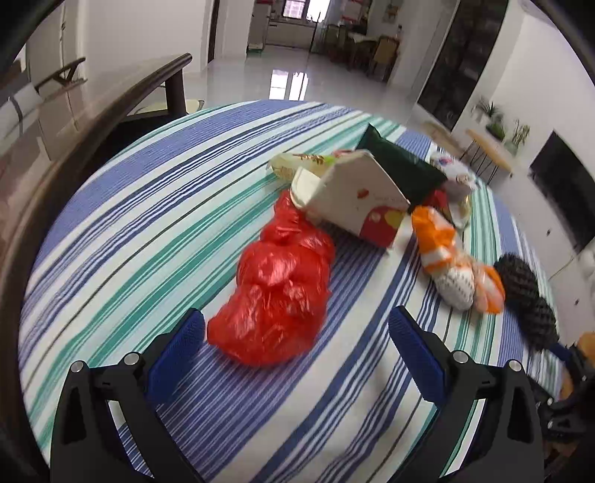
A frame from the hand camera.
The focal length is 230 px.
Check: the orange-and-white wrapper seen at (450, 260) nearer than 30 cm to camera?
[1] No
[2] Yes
[2] Yes
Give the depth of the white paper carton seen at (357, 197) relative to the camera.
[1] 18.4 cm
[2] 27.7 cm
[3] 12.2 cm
[3] 12.2 cm
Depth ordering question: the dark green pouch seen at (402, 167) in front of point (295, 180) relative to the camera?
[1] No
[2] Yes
[1] No
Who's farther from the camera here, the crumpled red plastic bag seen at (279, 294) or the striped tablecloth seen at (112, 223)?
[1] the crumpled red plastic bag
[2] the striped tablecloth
[2] the striped tablecloth
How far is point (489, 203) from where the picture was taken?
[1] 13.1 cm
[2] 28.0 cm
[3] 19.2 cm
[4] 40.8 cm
[2] 28.0 cm
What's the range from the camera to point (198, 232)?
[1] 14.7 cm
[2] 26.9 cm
[1] 14.7 cm
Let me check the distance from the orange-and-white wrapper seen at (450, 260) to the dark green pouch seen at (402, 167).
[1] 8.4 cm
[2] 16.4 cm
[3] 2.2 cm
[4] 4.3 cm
[1] 8.4 cm
